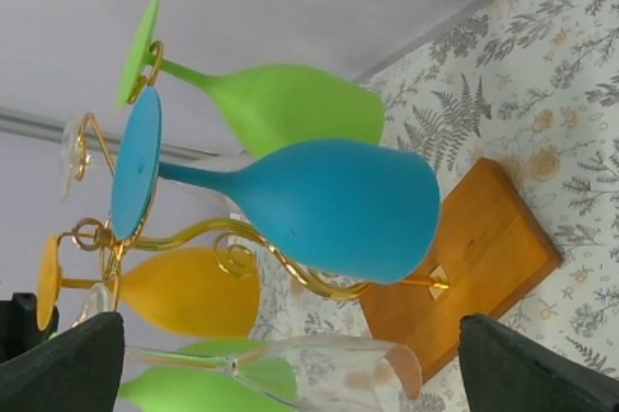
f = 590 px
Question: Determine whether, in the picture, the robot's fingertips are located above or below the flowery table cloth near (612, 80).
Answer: The robot's fingertips appear below the flowery table cloth near (612, 80) in the picture.

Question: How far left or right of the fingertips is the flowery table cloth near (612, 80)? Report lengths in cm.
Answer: Maybe 24 centimetres to the right.

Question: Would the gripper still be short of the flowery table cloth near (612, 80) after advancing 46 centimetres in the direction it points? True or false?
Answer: False.

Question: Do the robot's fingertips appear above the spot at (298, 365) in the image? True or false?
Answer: True.

